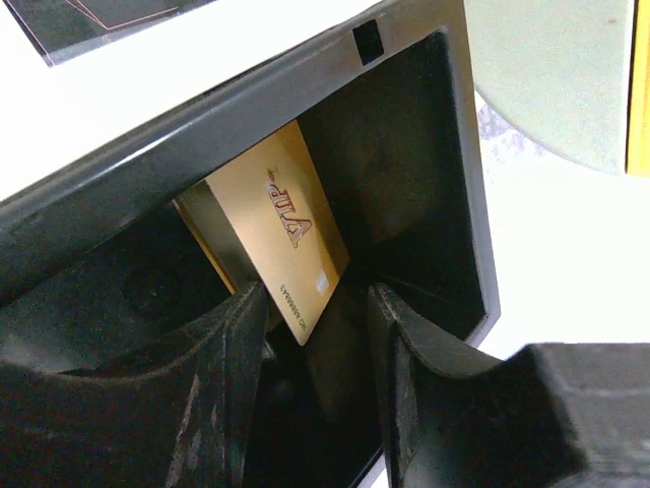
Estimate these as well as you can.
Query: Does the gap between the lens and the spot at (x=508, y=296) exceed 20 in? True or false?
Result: false
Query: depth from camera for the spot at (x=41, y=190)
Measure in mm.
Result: 50 mm
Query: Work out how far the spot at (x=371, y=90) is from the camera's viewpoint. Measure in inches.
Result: 4.7 in
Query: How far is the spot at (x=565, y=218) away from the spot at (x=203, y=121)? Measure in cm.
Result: 43.9 cm
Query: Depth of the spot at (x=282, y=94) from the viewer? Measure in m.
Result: 0.068 m
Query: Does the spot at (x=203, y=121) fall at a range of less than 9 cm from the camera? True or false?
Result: true
